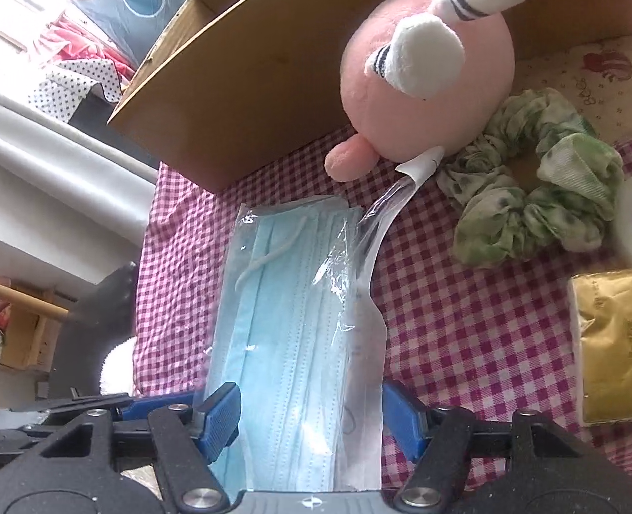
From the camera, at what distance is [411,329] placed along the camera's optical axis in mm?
164

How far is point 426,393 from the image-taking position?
0.479 feet

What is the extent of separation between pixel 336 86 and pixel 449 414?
0.202m

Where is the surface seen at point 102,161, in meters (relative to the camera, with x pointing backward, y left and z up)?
(-1.045, 0.682, 0.327)

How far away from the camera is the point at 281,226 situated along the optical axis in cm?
23.7

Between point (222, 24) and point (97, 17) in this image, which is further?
point (97, 17)

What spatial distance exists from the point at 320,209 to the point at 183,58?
0.128 metres

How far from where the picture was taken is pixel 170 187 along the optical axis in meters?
0.350

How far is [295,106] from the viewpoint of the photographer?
9.25 inches

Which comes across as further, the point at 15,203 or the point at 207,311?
the point at 15,203

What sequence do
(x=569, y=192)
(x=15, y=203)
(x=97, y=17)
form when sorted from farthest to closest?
(x=97, y=17) → (x=15, y=203) → (x=569, y=192)

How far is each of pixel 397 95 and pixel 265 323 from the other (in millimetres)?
137

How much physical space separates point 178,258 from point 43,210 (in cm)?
95.6

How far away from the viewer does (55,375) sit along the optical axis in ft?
1.793

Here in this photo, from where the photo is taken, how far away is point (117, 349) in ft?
1.221

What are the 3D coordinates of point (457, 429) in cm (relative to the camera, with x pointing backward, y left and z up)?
(-7.8, -3.4, -4.0)

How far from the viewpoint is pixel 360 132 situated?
6.26 inches

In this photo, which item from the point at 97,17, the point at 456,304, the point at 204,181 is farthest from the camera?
the point at 97,17

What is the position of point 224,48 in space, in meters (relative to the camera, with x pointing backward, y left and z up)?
(-0.192, 0.053, 0.124)

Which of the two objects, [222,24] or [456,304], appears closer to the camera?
[456,304]

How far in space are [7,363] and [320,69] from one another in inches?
51.06

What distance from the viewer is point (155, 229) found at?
0.333m

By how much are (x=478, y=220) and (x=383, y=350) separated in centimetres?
7.3
